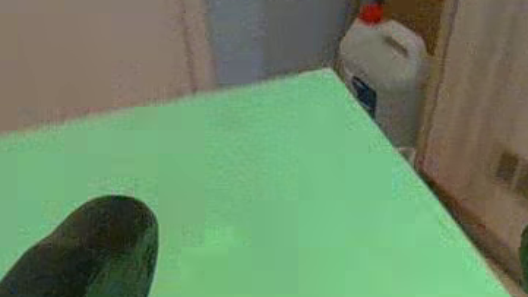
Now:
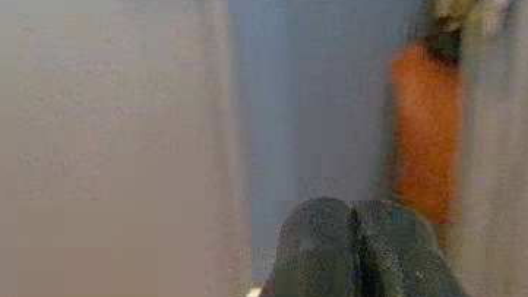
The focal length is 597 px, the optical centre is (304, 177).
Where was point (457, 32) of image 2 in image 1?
out of view
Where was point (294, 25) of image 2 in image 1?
out of view
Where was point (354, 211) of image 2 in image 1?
on the gripper
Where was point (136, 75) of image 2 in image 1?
out of view
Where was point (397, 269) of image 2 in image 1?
on the gripper
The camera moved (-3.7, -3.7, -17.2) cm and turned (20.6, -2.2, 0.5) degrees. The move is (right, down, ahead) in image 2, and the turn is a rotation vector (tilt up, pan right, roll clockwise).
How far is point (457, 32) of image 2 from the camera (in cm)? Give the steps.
In image 1: out of view, so can't triangulate
Depth ≈ 93.3 cm
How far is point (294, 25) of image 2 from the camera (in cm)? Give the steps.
In image 1: out of view, so can't triangulate
Depth ≈ 95.3 cm
